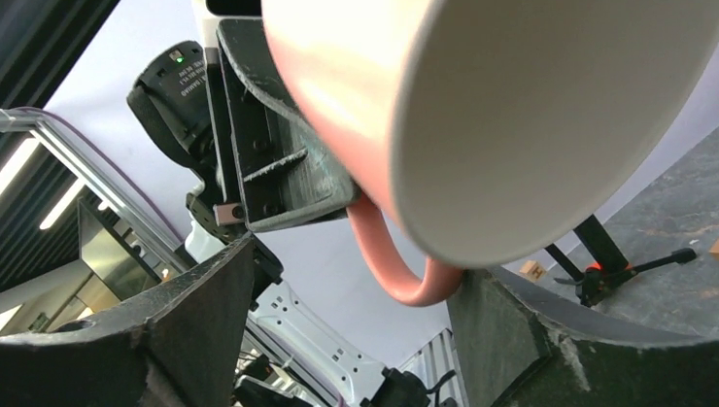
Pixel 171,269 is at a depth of 0.86 meters.
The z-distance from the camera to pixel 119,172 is 0.87 meters.
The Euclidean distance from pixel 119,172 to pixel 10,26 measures 1.40 meters.
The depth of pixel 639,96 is 0.10 meters.
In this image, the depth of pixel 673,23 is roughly 0.09 meters.
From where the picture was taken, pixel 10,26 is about 1.68 meters away.
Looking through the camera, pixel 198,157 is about 0.30 meters away.
